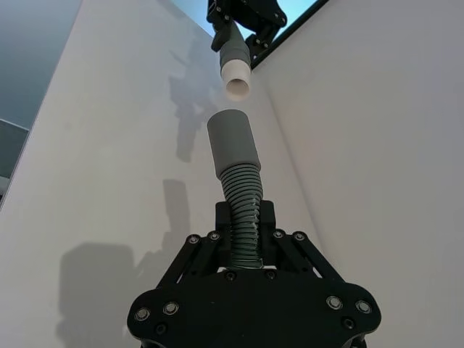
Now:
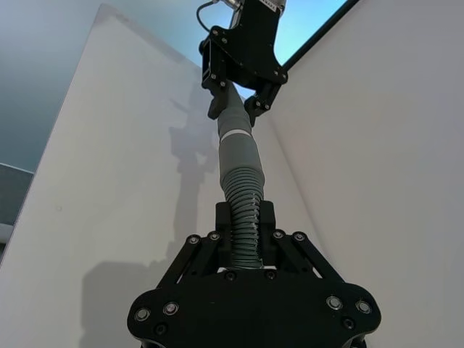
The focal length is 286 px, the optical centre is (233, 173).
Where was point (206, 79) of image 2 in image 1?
[212, 12]
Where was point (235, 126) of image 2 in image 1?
[237, 56]
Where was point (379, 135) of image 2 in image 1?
[369, 101]
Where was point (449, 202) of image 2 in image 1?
[425, 164]
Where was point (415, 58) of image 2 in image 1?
[410, 28]
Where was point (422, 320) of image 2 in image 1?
[390, 266]
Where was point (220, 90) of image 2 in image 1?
[223, 23]
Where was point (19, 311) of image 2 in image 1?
[39, 200]
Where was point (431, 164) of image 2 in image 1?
[413, 129]
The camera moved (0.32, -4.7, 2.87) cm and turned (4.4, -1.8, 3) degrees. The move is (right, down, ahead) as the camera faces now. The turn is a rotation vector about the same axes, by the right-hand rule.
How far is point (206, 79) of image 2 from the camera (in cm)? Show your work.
In image 1: (212, 12)
Lens distortion: small
Corrected for the turn = (212, 12) rotated by (-4.4, 1.8, -3) degrees = (214, 41)
Shift in y = 41 − 79 = -38 px
Pixels from centre = 41 − 173 = -132 px
Depth = (focal length × move down − pixels from centre × move ahead) / shift = (286 × (-4.7) − (-132) × 2.87) / (-38) = (-1344.2 − (-378.84)) / (-38) = -965.36 / (-38) = 25.4 cm
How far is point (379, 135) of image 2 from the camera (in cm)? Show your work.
In image 1: (369, 101)
Lens distortion: small
Corrected for the turn = (369, 101) rotated by (-4.4, 1.8, -3) degrees = (374, 116)
Shift in y = 116 − 135 = -19 px
Pixels from centre = 116 − 173 = -57 px
Depth = (focal length × move down − pixels from centre × move ahead) / shift = (286 × (-4.7) − (-57) × 2.87) / (-19) = (-1344.2 − (-163.59)) / (-19) = -1180.61 / (-19) = 62.1 cm
